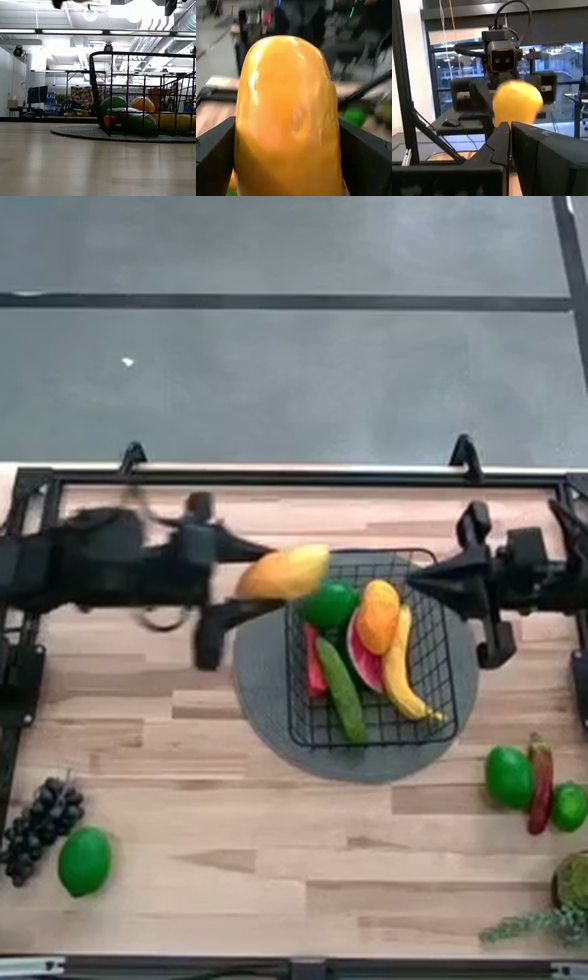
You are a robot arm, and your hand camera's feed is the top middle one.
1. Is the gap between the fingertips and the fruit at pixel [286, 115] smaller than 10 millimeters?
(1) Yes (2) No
(2)
